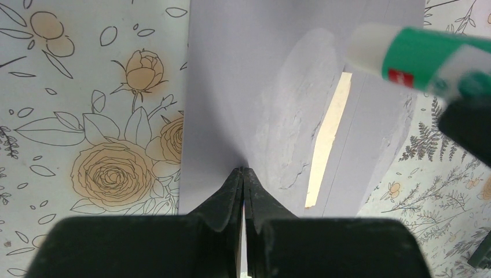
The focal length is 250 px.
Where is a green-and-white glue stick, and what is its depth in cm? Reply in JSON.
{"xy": [435, 62], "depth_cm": 7.5}
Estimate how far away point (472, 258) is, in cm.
31.9
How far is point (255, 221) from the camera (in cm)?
7.2
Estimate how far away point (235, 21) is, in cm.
11.9
